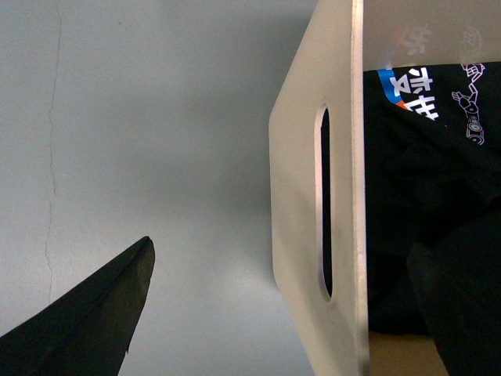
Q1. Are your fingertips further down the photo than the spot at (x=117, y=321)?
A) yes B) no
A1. B

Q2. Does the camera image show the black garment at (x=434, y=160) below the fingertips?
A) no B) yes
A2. A

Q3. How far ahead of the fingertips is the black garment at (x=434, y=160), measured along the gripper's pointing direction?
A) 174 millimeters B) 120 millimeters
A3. A

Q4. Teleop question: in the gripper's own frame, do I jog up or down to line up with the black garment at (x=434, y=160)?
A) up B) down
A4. B

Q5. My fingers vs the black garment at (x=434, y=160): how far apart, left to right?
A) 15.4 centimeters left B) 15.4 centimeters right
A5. B

